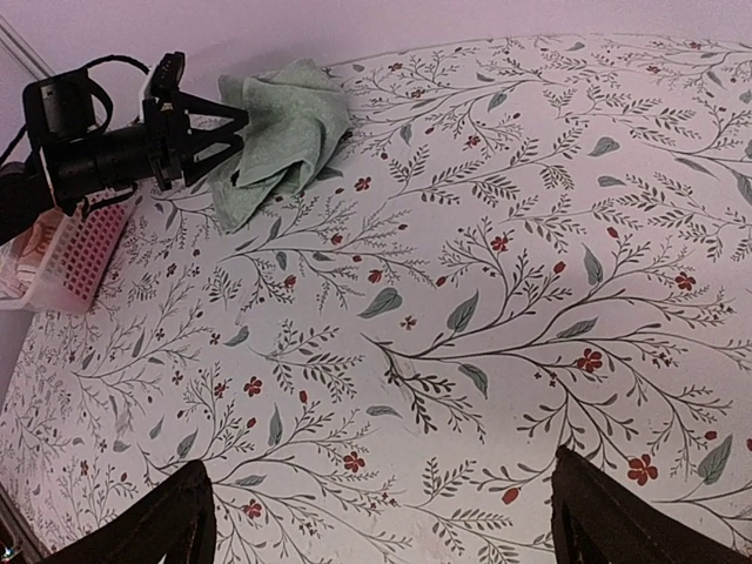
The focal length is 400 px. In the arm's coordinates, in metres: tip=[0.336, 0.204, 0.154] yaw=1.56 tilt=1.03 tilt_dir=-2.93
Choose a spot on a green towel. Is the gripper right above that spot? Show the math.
Green towel: at (296, 106)
Where the gripper would land: (467, 487)
Error right in the image ~ -0.119 m
Error up in the image ~ 0.350 m
Image right, in the arm's axes = (cos(yaw), sin(yaw)) = (cos(1.56), sin(1.56)) = (0.011, 1.000)
Image up, in the arm's axes = (-sin(yaw), cos(yaw)) = (-1.000, 0.011)
Move = error right * image right + error up * image up = -0.119 * (0.011, 1.000) + 0.350 * (-1.000, 0.011) = (-0.351, -0.115) m
Goal = tip + move = (0.336, 0.204) + (-0.351, -0.115) = (-0.015, 0.089) m
Distance to move = sqrt((-0.351)**2 + (-0.115)**2) = 0.369 m
Lined up (within 0.02 m)? 0.369 >= 0.02, so no
